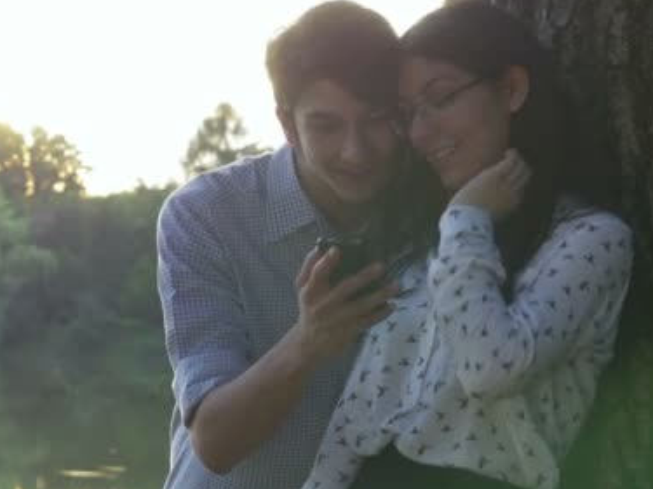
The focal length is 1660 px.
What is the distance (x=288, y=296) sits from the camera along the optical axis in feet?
8.56

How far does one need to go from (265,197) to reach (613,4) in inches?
25.2

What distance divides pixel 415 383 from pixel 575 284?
0.85 ft

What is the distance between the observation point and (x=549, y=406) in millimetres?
2176

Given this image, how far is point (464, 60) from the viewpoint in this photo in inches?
90.7

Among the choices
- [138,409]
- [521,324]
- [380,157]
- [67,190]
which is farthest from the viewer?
[67,190]

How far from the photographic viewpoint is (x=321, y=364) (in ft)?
7.59

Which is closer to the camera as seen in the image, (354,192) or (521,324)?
(521,324)

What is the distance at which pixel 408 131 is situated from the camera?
7.79 feet

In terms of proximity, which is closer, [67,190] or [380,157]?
[380,157]

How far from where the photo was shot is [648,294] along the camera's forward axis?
7.66 ft

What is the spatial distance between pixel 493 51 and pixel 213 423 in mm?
649

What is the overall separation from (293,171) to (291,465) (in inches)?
18.8

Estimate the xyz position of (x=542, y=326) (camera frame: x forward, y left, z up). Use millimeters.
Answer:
(2079, -271, -103)

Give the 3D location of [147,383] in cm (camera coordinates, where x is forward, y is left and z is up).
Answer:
(3407, 367, -285)

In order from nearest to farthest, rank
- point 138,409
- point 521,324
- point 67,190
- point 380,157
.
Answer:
1. point 521,324
2. point 380,157
3. point 138,409
4. point 67,190

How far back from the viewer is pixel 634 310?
235 centimetres

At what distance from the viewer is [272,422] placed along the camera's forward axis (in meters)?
2.31

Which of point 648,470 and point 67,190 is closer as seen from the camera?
point 648,470

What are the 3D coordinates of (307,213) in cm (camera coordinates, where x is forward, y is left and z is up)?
(263, 3, 5)

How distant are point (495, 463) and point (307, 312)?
1.07 feet

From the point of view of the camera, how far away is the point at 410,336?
7.51 feet

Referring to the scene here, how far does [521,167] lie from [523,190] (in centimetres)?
3
